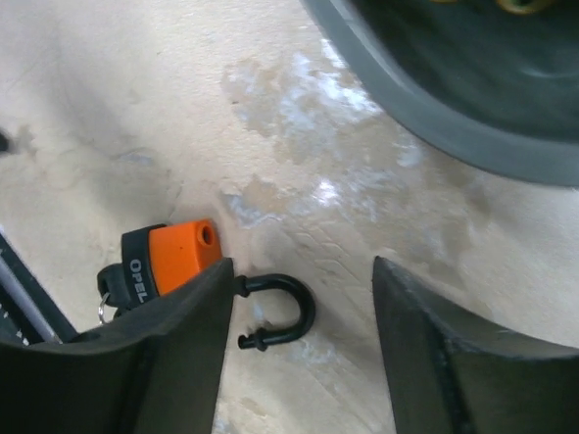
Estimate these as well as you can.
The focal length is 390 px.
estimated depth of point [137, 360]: 65 millimetres.
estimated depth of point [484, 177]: 132 millimetres.
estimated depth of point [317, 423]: 172 millimetres.
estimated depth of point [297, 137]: 162 millimetres.
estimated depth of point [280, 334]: 171 millimetres.
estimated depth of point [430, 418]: 78 millimetres.
